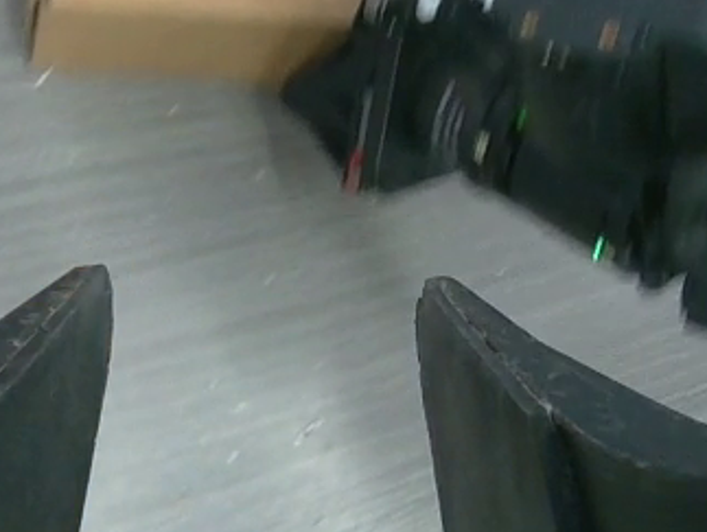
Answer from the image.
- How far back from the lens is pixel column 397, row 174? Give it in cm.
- It's 36.6 cm away.
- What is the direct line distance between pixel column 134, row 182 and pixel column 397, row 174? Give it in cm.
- Looks like 12.8 cm.
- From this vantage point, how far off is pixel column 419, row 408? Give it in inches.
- Roughly 17.7 in from the viewpoint.
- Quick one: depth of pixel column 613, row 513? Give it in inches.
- It's 2.7 in away.
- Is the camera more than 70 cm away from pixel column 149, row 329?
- No.
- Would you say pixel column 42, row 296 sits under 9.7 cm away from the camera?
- No.
